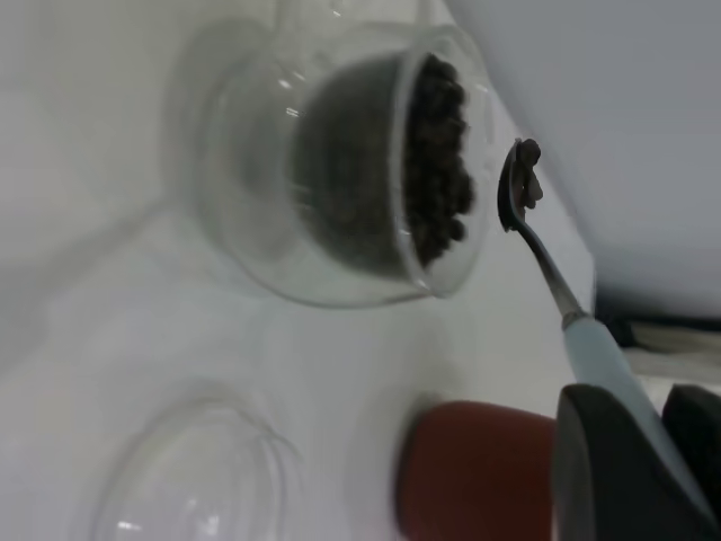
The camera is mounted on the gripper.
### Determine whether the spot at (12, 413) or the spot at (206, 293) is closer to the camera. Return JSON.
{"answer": "spot at (12, 413)"}

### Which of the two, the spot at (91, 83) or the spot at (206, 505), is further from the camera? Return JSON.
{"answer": "spot at (206, 505)"}

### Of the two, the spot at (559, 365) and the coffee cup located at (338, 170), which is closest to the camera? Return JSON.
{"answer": "coffee cup located at (338, 170)"}

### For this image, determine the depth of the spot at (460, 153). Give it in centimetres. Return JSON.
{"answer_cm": 24.0}

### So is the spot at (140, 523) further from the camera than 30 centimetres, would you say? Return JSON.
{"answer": false}

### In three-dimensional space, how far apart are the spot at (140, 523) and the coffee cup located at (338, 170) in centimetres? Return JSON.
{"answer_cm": 12.6}

